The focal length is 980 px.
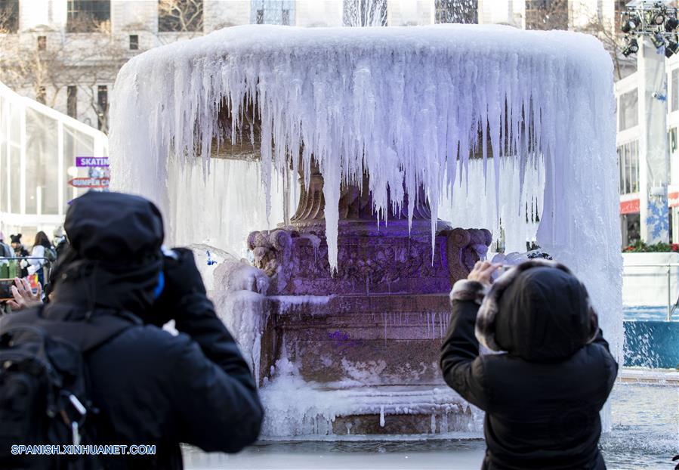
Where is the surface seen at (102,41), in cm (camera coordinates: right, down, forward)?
(-1092, -892, 4516)

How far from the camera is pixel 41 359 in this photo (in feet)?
5.74

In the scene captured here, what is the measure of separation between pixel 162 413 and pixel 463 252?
557 centimetres

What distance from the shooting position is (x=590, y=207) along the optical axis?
644 centimetres

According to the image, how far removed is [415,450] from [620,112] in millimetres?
34238

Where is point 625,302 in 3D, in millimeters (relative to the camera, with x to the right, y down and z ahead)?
(4678, 1105, 16031)

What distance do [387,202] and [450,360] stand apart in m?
3.95

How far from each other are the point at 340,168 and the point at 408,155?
1.46 feet

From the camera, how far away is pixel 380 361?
6.91 m

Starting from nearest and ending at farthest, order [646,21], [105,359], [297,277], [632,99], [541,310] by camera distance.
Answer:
1. [105,359]
2. [541,310]
3. [297,277]
4. [646,21]
5. [632,99]

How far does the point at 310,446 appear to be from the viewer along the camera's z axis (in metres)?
5.98

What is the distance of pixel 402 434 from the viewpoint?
632 cm

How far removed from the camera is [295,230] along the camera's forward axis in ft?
24.4

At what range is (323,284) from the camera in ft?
23.7

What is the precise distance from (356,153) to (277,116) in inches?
21.9

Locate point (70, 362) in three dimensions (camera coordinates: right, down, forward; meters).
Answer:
(-0.49, 0.23, 1.81)

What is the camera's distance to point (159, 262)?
6.59ft

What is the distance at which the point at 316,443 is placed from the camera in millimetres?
6066

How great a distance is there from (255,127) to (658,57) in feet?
57.2

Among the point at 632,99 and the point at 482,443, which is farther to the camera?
the point at 632,99

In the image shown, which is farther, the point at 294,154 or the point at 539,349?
the point at 294,154

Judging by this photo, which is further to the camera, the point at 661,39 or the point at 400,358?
the point at 661,39

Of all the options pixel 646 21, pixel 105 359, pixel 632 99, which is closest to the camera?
pixel 105 359
